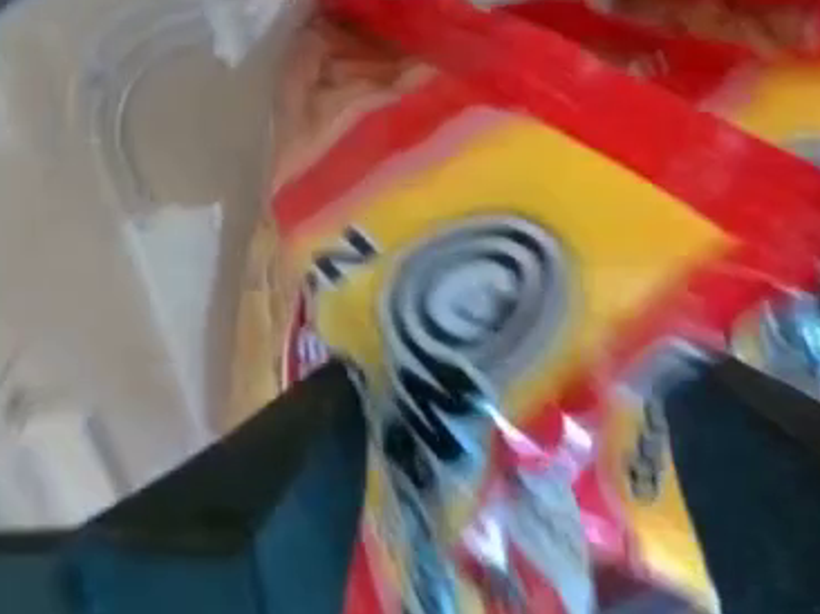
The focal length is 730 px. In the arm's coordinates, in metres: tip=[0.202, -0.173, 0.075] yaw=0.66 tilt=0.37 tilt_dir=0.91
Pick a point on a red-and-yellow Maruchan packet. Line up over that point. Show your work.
Red-and-yellow Maruchan packet: pixel (518, 216)
Going straight down, the gripper lands at: (505, 389)
Offset right in the image ≈ -0.001 m
Offset up in the image ≈ 0.028 m
Image right, in the arm's axes = (cos(yaw), sin(yaw)) = (cos(0.66), sin(0.66)) = (0.790, 0.613)
Image up, in the arm's axes = (-sin(yaw), cos(yaw)) = (-0.613, 0.790)
Move = offset right × image right + offset up × image up = -0.001 × (0.790, 0.613) + 0.028 × (-0.613, 0.790) = (-0.018, 0.022) m
Goal = tip + move = (0.202, -0.173) + (-0.018, 0.022) = (0.184, -0.151) m
Distance to move = √((-0.018)² + 0.022²) = 0.028 m
Lined up before moving (within 0.02 m)? 0.028 ≥ 0.02, so no
